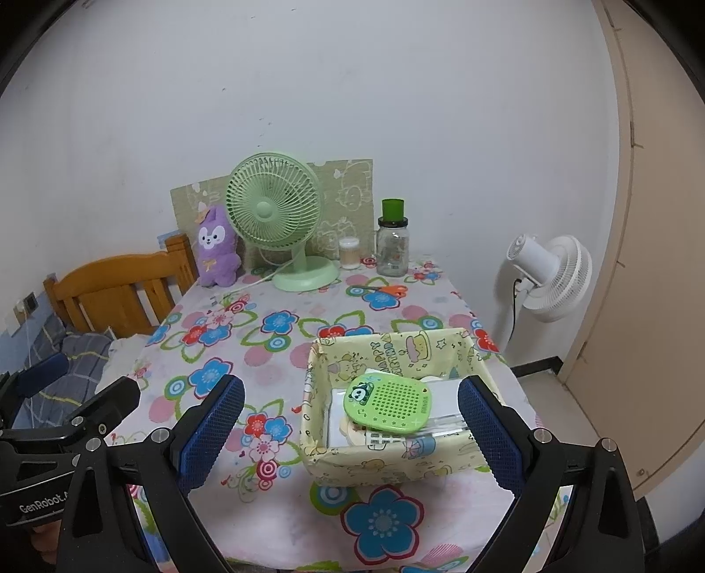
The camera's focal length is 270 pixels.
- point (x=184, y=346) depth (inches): 19
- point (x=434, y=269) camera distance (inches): 28
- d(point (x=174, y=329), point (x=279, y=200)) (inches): 15
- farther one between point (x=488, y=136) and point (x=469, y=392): point (x=488, y=136)
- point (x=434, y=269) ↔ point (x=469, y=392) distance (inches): 25
